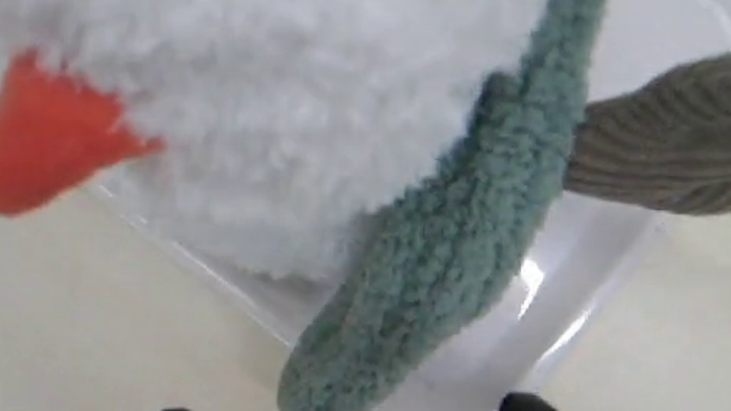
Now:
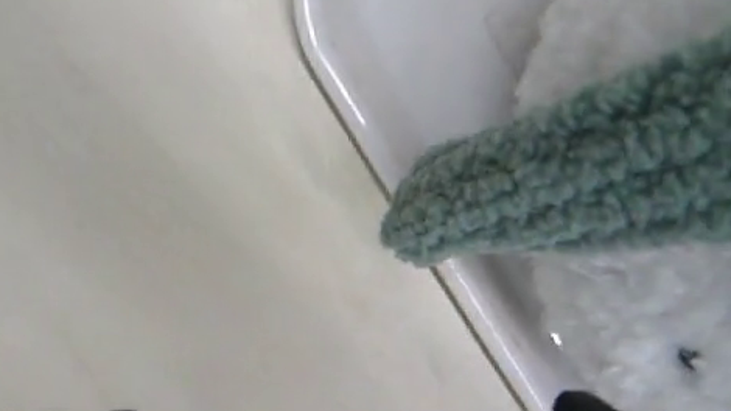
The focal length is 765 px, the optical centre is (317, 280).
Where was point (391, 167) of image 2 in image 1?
hidden
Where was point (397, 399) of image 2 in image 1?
[127, 325]
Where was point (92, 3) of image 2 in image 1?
out of view
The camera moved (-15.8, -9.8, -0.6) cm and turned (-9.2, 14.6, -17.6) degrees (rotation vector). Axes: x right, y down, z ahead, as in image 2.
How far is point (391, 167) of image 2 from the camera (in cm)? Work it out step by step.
Match in image 1: hidden, so can't triangulate
Depth ≈ 23.6 cm
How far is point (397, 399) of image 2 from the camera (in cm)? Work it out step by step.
Match in image 1: (127, 325)
Lens distortion: small
Corrected for the turn = (127, 325) rotated by (9.2, -14.6, 17.6) degrees = (-85, 102)
Disparity in x = -85 − 397 = -482 px
Pixels from centre = -85 − 317 = -402 px
Depth = (focal length × move right − pixels from centre × move ahead) ÷ disparity = (765 × (-15.8) − (-402) × (-0.6)) ÷ (-482) = (-12087 − 241.2) ÷ (-482) = -12328.2 ÷ (-482) = 25.6 cm
